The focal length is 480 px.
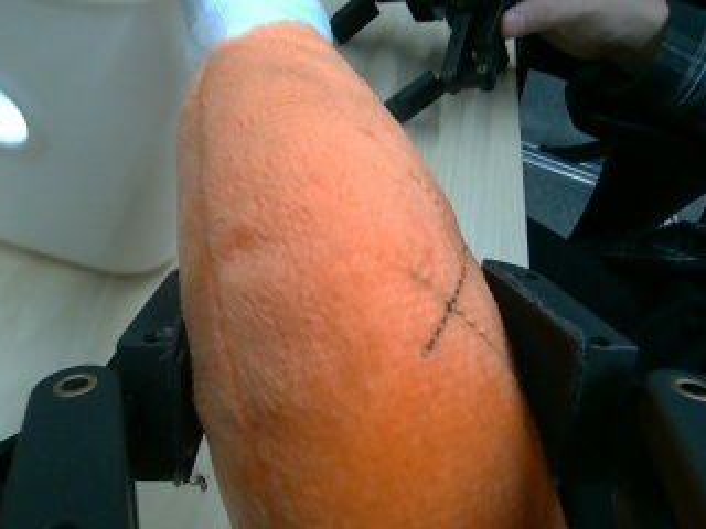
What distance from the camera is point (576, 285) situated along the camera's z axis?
0.432 meters

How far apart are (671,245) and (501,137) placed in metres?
0.192

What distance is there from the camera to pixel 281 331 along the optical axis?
0.066 metres

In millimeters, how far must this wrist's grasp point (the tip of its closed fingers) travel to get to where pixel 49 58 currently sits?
103

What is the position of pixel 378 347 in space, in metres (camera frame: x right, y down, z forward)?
(0.003, 0.011, 0.066)

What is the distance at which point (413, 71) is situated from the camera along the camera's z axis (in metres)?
0.402

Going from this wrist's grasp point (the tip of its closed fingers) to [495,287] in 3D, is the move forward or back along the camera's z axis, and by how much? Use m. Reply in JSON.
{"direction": "back", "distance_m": 0.019}

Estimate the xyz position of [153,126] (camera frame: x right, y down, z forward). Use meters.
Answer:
(-0.065, -0.045, 0.151)

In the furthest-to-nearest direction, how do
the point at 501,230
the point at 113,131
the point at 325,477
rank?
the point at 501,230 > the point at 113,131 > the point at 325,477

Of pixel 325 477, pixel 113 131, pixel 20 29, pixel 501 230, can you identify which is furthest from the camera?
pixel 501 230

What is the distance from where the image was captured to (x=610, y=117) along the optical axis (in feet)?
1.365

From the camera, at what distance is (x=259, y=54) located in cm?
9.1

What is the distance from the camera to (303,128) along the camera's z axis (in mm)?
77

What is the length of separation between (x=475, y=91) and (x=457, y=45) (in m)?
0.093

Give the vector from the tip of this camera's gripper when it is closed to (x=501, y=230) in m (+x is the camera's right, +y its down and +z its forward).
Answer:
(0.099, -0.030, 0.213)

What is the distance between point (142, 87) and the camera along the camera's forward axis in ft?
0.447

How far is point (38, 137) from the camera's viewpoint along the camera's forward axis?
148mm

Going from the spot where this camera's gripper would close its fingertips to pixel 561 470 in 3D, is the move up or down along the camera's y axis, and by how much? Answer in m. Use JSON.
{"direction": "down", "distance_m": 0.024}

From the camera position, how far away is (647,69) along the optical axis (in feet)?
1.204

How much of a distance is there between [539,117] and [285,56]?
173.7cm

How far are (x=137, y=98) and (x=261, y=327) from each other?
4.21 inches

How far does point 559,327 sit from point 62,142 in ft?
0.507

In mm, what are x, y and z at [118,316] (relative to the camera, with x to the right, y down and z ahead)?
(-113, 25, 220)

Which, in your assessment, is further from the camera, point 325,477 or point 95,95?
point 95,95

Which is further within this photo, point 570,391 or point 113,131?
point 113,131

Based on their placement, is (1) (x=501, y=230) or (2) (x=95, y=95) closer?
(2) (x=95, y=95)

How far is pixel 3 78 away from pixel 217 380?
0.123 meters
